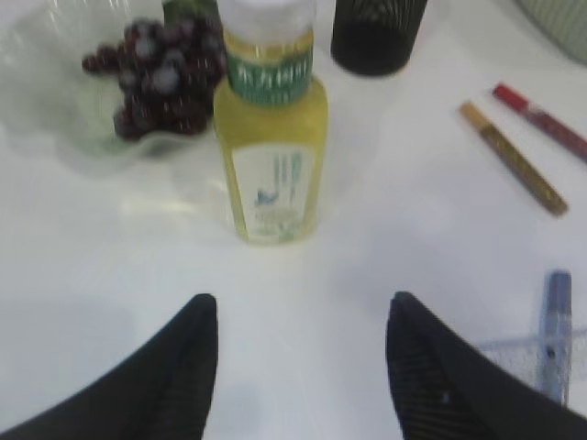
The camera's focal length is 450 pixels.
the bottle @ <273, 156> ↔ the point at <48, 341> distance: 19.5 cm
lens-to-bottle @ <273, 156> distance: 23.0 cm
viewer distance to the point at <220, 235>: 33.4 cm
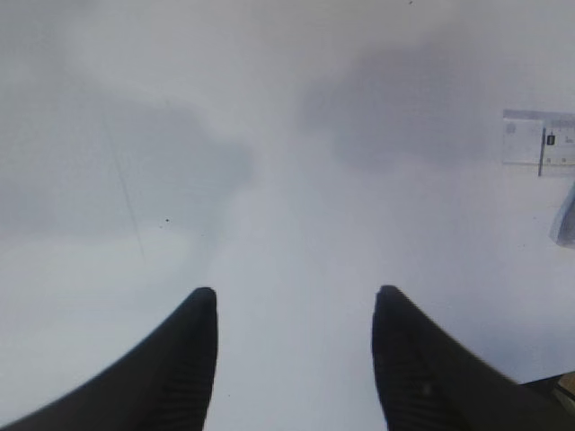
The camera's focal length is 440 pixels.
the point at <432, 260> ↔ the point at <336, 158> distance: 8.1 cm
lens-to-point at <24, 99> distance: 21.9 cm
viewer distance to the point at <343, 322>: 25.0 cm
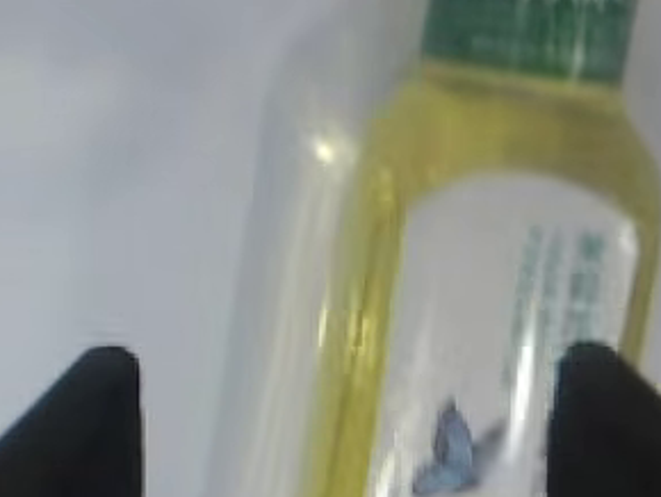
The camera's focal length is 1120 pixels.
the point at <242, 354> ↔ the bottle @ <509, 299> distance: 8.1 cm
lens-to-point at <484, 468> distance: 20.7 cm
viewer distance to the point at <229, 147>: 25.1 cm
